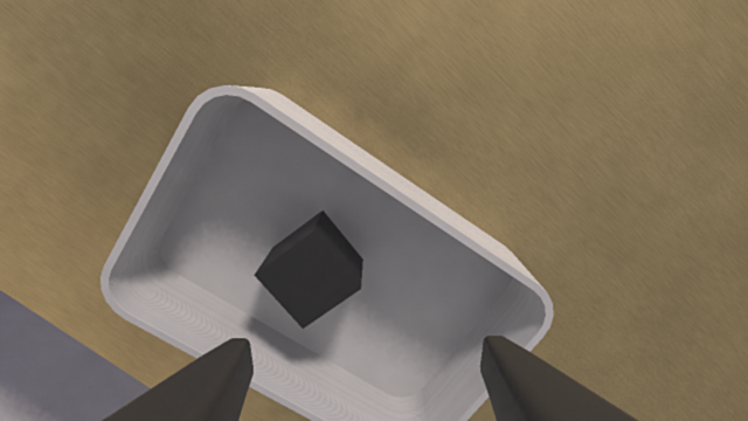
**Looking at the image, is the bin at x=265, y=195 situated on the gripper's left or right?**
left

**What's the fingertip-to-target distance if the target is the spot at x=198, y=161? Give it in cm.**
18.6

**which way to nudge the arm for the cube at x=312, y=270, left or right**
left

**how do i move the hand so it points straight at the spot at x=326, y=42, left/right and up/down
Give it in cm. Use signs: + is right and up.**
[-2.4, +8.6]

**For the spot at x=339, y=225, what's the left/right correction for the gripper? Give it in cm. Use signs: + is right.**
-1.9

